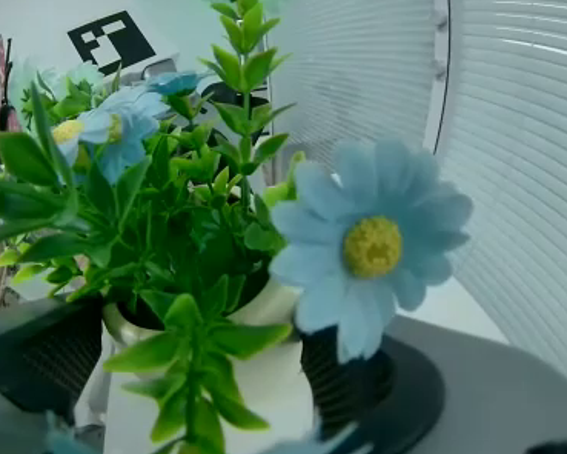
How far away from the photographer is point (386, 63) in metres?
0.537

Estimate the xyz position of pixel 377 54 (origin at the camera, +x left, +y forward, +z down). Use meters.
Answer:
(-0.286, 0.547, -0.440)

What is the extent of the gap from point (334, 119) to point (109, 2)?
224.5 cm

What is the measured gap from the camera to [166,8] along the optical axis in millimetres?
1330

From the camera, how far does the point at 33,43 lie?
2.856 ft

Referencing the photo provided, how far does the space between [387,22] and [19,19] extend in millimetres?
2888

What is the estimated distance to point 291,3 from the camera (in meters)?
0.769

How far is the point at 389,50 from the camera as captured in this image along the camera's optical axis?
1.664ft

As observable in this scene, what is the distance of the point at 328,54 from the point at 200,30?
5.484ft

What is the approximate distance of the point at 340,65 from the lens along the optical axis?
696 mm

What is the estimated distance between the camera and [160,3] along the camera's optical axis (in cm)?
128.3

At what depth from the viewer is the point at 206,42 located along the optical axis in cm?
165.0

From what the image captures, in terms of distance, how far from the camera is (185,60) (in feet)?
5.481

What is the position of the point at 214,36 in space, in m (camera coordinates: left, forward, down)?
(0.516, 1.641, -1.739)

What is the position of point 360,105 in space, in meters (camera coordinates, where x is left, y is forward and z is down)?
(-0.259, 0.694, -0.364)
